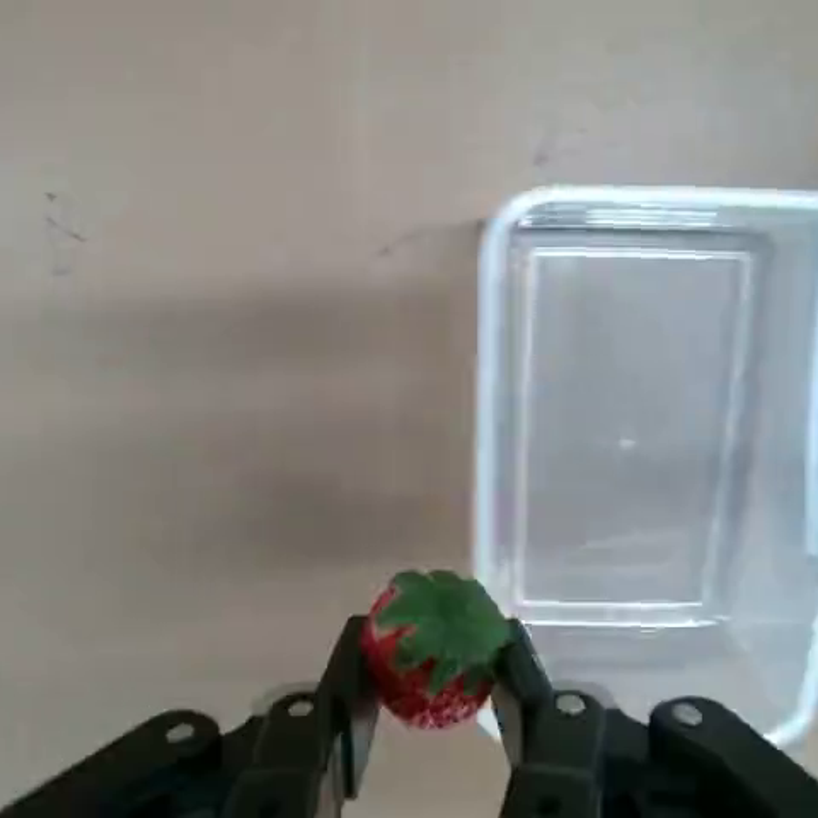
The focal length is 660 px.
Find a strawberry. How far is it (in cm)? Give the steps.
Location: (435, 648)
Edge pixels: (403, 720), (459, 574)
Apparent size = √((459 - 403)² + (720 - 574)²) = 156 px
Real size ≈ 3.3 cm
Distance from the camera = focal length · real size / apparent size = 660 · 3.3 / 156 = 14.0 cm
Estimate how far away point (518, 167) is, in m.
0.254
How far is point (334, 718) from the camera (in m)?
0.108
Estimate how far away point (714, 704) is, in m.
0.108
